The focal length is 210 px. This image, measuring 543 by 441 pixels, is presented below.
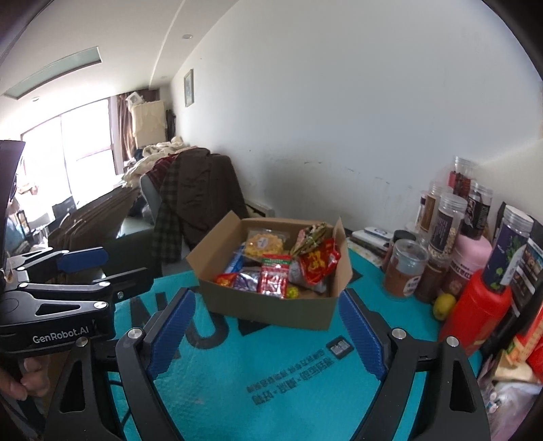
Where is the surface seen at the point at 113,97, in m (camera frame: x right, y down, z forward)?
(-2.416, -2.104, 2.075)

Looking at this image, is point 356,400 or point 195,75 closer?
point 356,400

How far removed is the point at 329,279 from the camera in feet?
1.356

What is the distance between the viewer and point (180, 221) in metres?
0.845

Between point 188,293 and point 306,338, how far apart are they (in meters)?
0.280

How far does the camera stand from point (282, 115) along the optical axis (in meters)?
0.786

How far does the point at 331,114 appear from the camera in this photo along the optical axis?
0.596 m

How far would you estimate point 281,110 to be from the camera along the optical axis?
2.565 feet

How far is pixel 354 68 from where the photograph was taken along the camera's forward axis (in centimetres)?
45.0

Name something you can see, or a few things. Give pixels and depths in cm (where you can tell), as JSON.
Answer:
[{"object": "teal bubble-wrap mat", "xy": [272, 373], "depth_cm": 26.1}, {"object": "purple packet", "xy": [246, 281], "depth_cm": 41.2}, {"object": "yellow-green fruit", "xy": [445, 305]}, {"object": "pink bottle", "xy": [470, 261]}, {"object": "red-and-green packet", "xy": [274, 276], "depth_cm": 39.2}, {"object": "red bottle", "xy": [475, 312]}]

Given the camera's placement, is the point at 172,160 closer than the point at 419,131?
No

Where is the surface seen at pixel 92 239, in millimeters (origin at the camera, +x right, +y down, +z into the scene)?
(-818, 36, 718)

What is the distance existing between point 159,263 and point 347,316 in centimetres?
92.5

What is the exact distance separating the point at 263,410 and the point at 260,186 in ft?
3.317

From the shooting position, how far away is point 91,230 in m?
0.658

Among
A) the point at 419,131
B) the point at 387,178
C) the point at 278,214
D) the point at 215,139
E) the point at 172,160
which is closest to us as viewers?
the point at 419,131

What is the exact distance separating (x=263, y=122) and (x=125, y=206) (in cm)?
90.1

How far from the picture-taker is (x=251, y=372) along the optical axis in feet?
0.865
